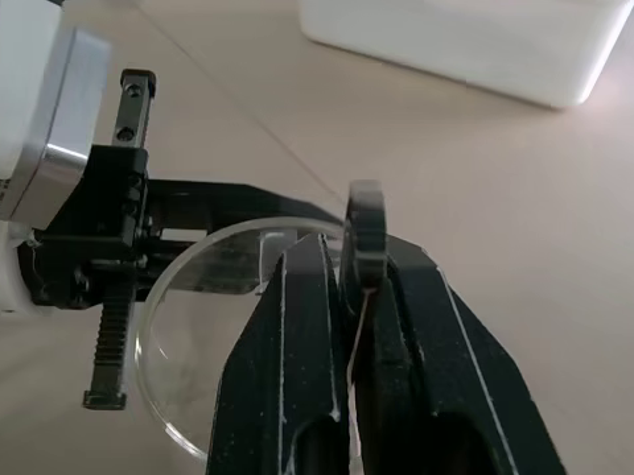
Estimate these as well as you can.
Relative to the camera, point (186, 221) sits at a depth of 0.183 meters.
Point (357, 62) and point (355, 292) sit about 0.395 meters from each other.
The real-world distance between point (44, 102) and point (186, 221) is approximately 0.078 meters.
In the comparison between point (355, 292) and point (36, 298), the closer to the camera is point (355, 292).
